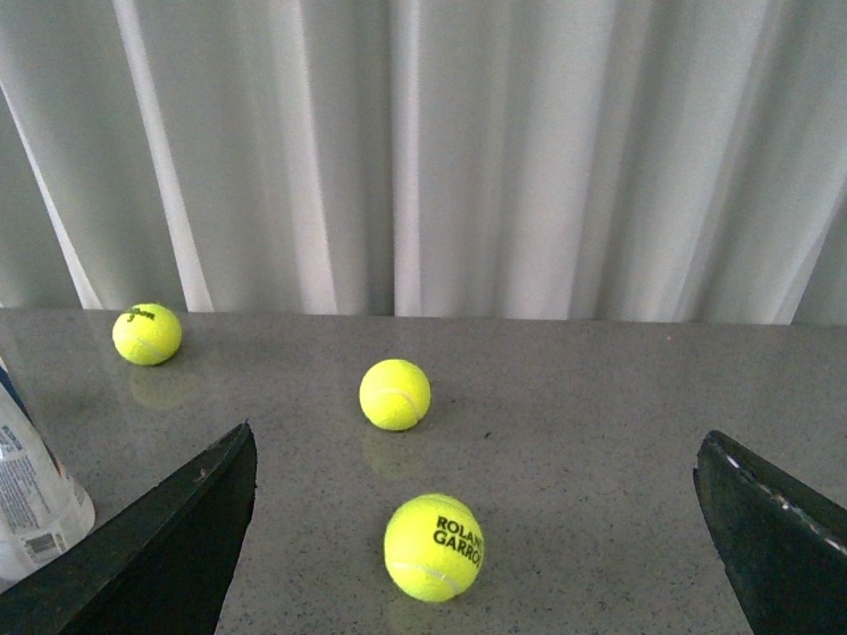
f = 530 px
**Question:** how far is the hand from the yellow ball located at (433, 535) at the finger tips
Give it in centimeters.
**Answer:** 26 centimetres

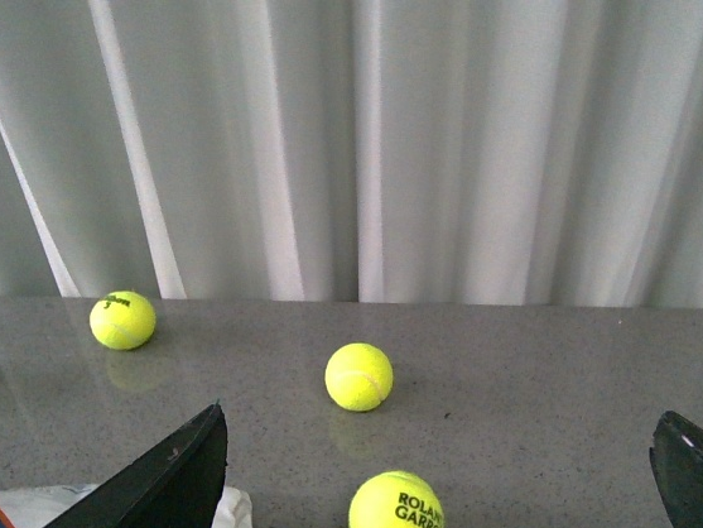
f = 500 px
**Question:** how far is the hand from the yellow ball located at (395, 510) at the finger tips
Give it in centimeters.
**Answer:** 26 centimetres

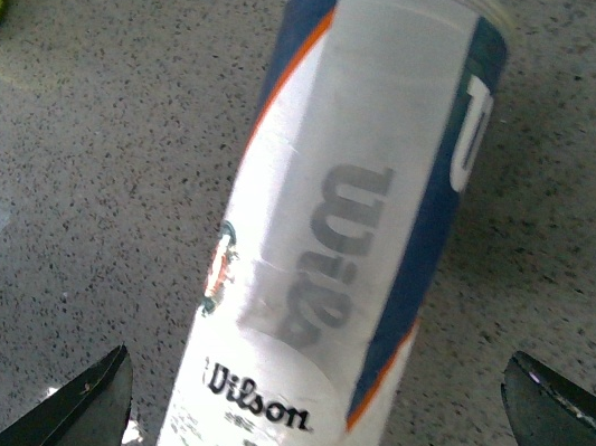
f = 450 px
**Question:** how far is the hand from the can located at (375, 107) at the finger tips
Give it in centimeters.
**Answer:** 6 centimetres

